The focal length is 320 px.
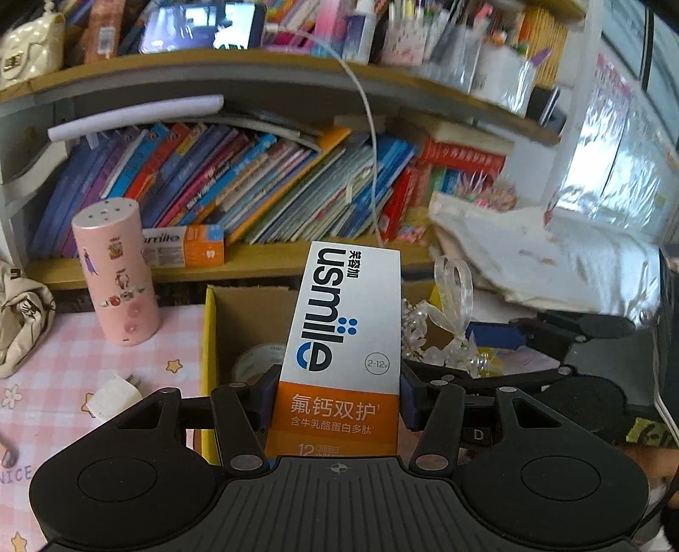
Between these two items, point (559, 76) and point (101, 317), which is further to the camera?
point (559, 76)

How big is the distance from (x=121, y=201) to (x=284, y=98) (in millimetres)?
303

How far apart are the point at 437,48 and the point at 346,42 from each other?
0.11 metres

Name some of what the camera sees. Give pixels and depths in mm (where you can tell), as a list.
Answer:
- pink checked table cover [64, 382]
- open cardboard box [251, 314]: 290 mm
- white plug [113, 395]: 244 mm

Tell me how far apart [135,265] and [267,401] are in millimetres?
275

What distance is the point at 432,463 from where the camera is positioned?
6.0cm

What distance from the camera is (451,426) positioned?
75 mm

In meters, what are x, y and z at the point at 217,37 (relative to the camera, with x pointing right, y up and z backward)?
(-0.147, 0.303, -0.262)

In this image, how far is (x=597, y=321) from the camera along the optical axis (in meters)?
0.16

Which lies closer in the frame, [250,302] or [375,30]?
[250,302]

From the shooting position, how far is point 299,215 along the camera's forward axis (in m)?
0.48

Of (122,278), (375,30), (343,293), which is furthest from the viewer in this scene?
(375,30)

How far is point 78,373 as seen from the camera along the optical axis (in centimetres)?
27.4

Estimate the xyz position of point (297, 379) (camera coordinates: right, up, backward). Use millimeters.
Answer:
(-18, -35, -125)

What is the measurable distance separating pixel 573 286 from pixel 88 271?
26.63 inches

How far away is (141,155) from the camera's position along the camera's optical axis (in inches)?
13.44

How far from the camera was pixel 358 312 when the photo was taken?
146 millimetres

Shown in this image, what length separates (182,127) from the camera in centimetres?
34.6
